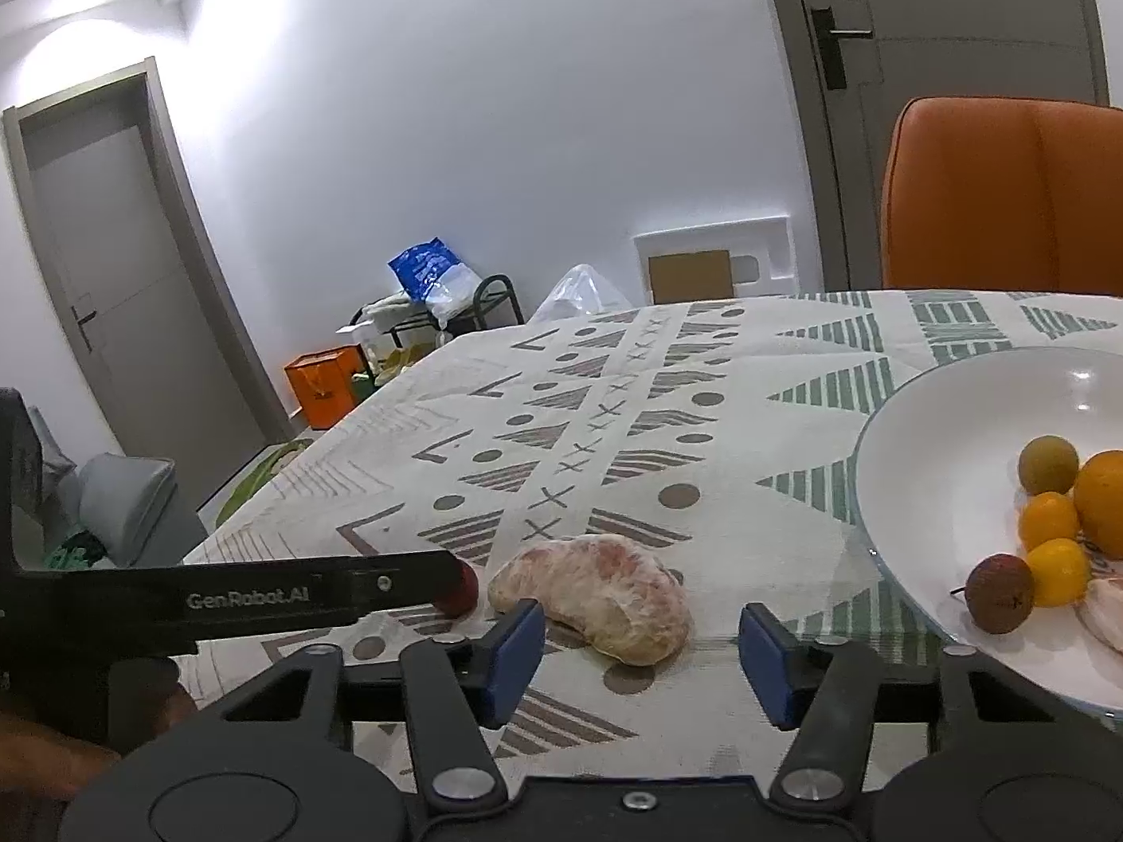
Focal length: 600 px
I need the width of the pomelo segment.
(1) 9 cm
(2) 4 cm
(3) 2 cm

2

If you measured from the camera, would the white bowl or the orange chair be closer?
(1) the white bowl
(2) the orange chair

1

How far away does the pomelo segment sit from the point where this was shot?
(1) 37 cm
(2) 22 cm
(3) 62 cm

2

